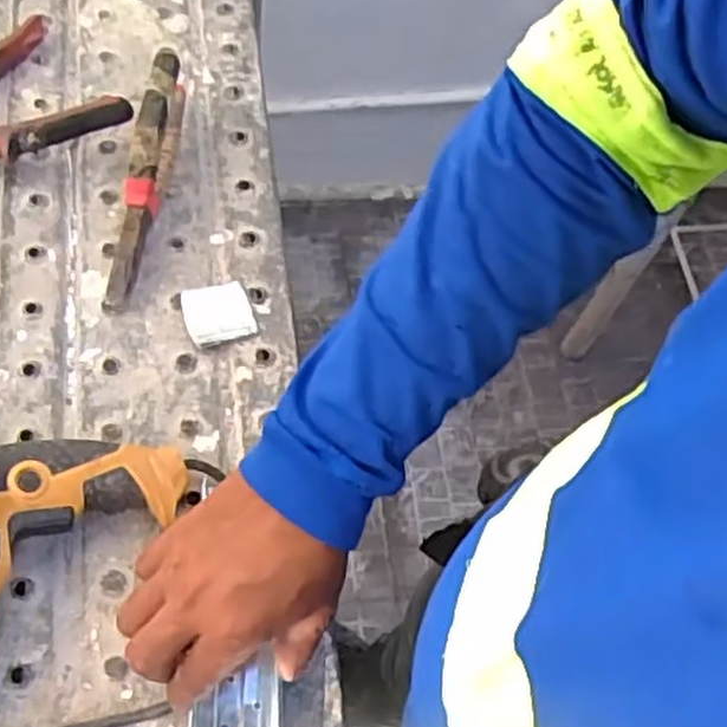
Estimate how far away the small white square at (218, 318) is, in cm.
59.2
